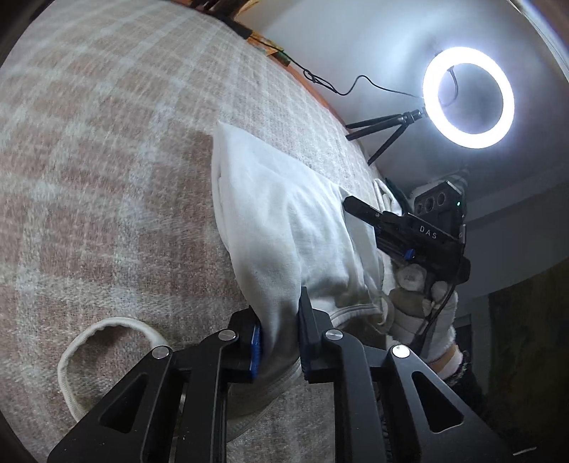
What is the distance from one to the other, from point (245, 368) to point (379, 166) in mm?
815

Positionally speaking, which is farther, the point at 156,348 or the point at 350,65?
the point at 350,65

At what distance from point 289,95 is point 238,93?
0.435 feet

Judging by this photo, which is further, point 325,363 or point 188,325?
point 188,325

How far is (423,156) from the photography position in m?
0.65

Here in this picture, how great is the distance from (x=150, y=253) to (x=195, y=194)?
1.84 inches

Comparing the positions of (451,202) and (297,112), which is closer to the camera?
(451,202)

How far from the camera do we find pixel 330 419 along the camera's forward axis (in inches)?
5.73

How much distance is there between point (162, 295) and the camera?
0.306 ft

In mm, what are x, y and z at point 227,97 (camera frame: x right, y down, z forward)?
(-50, -131, 172)

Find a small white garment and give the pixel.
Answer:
[285, 228]

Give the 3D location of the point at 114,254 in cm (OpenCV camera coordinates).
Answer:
(-7.7, 0.8, 8.0)

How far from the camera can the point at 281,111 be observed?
0.24 metres

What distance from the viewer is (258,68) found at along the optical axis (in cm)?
23.9

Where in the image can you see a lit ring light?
(468,97)

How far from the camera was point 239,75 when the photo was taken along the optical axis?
0.20 m

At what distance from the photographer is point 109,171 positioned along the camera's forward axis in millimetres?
85

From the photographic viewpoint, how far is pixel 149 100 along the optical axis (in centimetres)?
11.0

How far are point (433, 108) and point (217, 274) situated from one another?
0.54 meters
